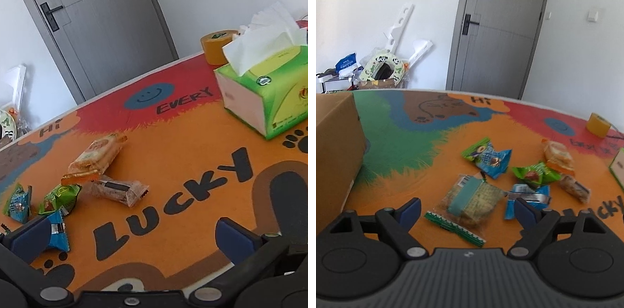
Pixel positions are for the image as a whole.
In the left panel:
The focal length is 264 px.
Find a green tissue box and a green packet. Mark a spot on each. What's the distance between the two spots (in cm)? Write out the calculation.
Green tissue box: at (282, 89), depth ≈ 21.8 cm
Green packet: at (60, 198), depth ≈ 27.0 cm
Offset in the image plane ≈ 24.7 cm
Depth offset = 27.0 - 21.8 = 5.2 cm
Straight-line distance = sqrt(offset in the image plane^2 + depth offset^2) = sqrt(24.7^2 + 5.2^2) = 25.2 cm
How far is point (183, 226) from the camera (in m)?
0.213
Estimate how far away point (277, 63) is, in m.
0.233
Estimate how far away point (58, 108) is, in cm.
192.8
